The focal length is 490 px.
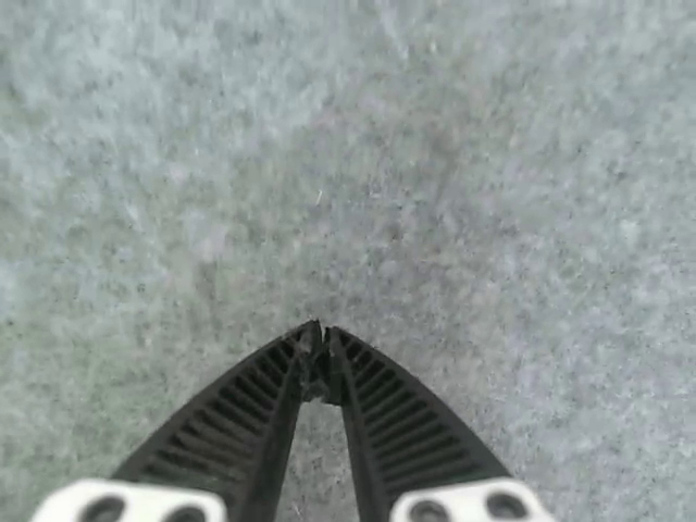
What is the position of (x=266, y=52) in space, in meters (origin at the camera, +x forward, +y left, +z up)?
(0.163, 0.030, 0.069)

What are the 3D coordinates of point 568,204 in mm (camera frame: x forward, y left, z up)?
(183, -78, 21)

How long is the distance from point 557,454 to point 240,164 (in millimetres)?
144

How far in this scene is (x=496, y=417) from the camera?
16.5 cm

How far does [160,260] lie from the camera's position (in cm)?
14.5

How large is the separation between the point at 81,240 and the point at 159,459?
0.083 m

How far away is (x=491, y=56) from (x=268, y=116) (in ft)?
0.290

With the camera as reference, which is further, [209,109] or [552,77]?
[552,77]

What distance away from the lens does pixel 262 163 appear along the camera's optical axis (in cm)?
15.7

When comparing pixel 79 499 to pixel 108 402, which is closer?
pixel 79 499

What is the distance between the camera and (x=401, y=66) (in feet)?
0.573

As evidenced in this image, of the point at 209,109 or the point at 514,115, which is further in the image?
the point at 514,115

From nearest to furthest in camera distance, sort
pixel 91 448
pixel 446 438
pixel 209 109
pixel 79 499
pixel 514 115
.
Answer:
1. pixel 79 499
2. pixel 446 438
3. pixel 91 448
4. pixel 209 109
5. pixel 514 115

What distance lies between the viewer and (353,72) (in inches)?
6.69

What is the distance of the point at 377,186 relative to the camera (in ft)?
0.543

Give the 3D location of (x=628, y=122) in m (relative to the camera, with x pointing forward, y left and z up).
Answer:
(0.197, -0.108, 0.056)

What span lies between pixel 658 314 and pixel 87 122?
20.7cm

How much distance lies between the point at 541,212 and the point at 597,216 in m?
0.024

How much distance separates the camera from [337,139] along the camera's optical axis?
0.540 ft

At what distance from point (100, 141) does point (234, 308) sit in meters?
0.063

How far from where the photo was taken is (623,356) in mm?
181

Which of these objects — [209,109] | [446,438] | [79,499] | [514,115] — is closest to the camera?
[79,499]

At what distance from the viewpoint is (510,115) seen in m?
0.183
